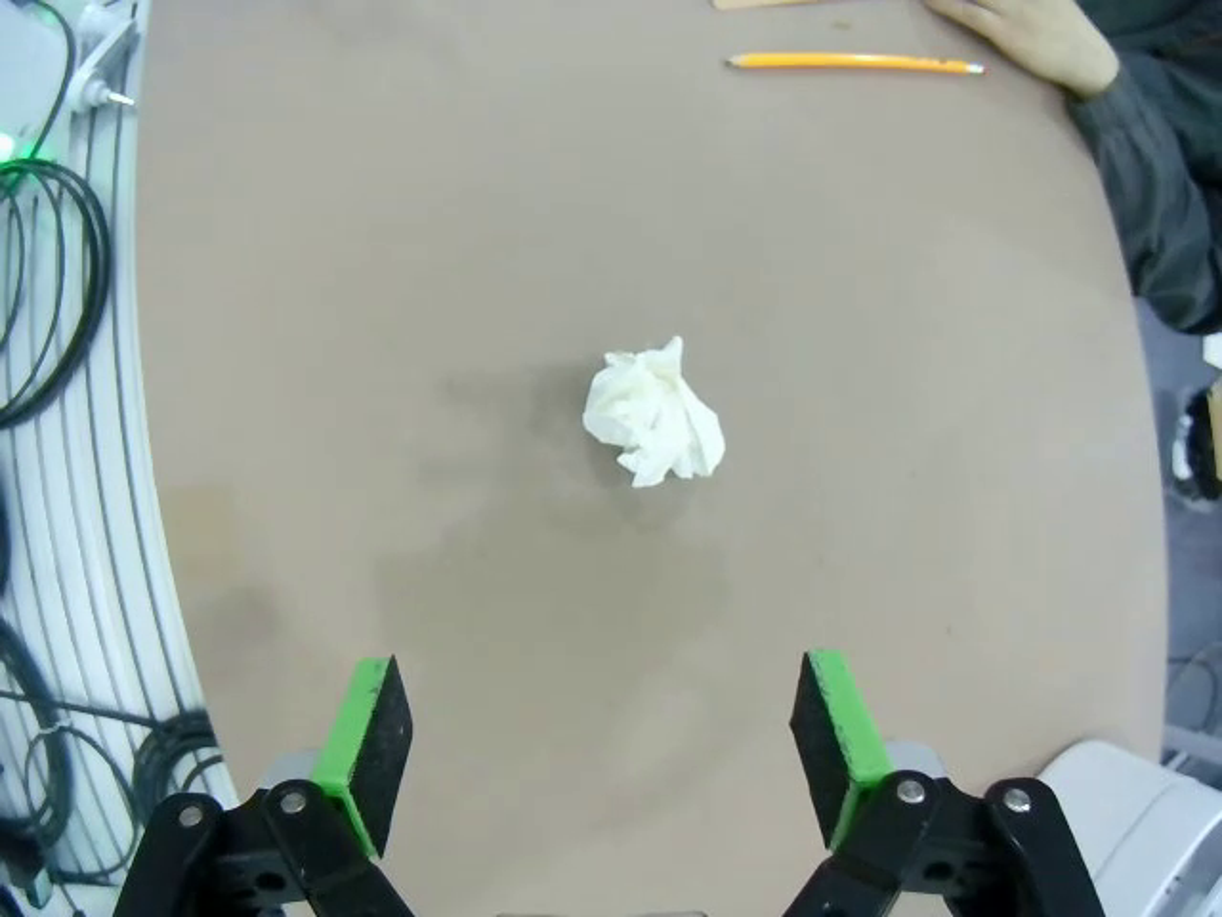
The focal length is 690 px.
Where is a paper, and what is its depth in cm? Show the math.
Pixel: (642, 409)
Endpoints: (634, 355), (664, 477)
Size in the image = √((664 - 634)² + (477 - 355)²) = 126 px
Physical size ≈ 5.4 cm
Distance from the camera = focal length × physical size / size in the image = 690 × 5.4 / 126 = 29.6 cm
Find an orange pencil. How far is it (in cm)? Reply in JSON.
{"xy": [791, 58], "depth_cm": 32.5}
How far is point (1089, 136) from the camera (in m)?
0.354
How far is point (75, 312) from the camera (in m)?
0.402
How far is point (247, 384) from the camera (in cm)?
29.5
